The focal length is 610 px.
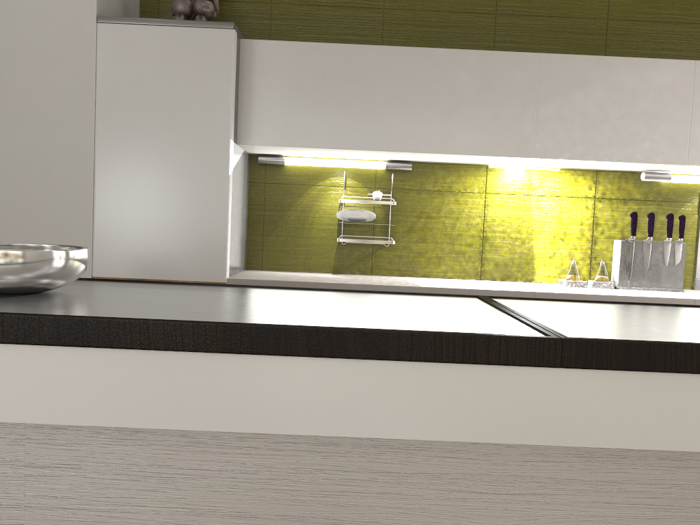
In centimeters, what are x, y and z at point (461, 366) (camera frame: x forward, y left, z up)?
(107, -20, -18)

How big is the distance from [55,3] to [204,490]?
2003 millimetres

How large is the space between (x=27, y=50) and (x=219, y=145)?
82 cm

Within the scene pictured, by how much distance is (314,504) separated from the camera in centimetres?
130

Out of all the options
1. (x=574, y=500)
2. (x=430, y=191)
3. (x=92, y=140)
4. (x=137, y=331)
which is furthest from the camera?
(x=430, y=191)

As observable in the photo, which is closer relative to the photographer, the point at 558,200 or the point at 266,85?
the point at 266,85

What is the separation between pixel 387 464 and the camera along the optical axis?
129cm

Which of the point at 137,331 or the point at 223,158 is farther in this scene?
the point at 223,158

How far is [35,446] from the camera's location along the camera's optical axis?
1.29 m

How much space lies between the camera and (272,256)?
2.88 m

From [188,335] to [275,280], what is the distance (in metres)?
1.36

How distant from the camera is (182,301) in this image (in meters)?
1.35

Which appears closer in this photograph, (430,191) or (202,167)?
(202,167)

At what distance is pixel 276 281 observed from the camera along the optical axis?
7.95 feet

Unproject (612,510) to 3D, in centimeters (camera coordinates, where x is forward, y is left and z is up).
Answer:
(130, -56, -53)

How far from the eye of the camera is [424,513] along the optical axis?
1.30 metres

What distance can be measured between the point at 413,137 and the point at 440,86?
23 centimetres

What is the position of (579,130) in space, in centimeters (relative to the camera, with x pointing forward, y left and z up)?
(252, -95, 55)

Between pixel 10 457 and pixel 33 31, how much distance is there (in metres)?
1.76

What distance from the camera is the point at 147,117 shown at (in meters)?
2.38

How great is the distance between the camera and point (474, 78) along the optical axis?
8.22 ft

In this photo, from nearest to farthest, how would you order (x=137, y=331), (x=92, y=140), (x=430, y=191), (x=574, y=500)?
1. (x=137, y=331)
2. (x=574, y=500)
3. (x=92, y=140)
4. (x=430, y=191)

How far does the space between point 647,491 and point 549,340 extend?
0.51 m
